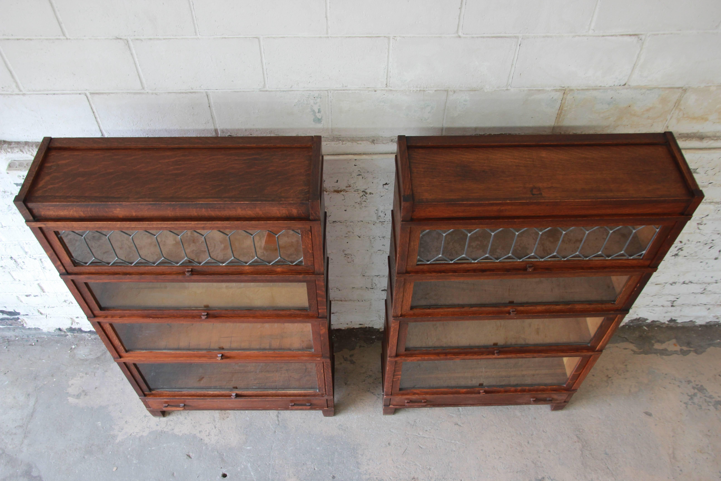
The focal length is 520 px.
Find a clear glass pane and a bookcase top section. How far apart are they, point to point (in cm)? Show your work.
Clear glass pane: at (183, 246), depth ≈ 161.4 cm
Bookcase top section: at (173, 179), depth ≈ 153.4 cm
Gap across the image ≈ 20.0 cm
Depth gap = 161.4 - 153.4 = 8.0 cm
Distance = sqrt(gap across the image^2 + depth gap^2) = sqrt(20.0^2 + 8.0^2) = 21.5 cm
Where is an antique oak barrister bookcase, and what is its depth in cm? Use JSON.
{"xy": [195, 264], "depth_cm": 163.6}
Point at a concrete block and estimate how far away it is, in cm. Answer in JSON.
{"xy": [200, 63], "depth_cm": 171.1}
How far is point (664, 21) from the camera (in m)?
1.662
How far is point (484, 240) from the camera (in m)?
1.643
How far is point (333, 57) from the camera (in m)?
1.707
